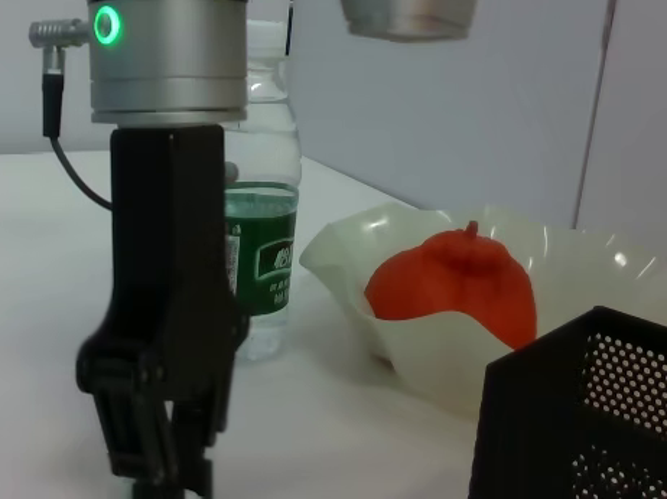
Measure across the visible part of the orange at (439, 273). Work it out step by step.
Real size ~ 7.7 cm
Endpoints: (385, 261), (533, 294)
Size in the image = sqrt((533 - 385)**2 + (294 - 261)**2) = 152 px
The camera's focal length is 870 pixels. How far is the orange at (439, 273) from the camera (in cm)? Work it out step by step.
Distance from the camera = focal length * real size / size in the image = 870 * 7.7 / 152 = 44.1 cm
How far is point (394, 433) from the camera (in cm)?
40.5
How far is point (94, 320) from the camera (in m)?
0.500
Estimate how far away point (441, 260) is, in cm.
46.1
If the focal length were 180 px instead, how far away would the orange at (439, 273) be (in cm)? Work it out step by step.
Distance from the camera = focal length * real size / size in the image = 180 * 7.7 / 152 = 9.1 cm
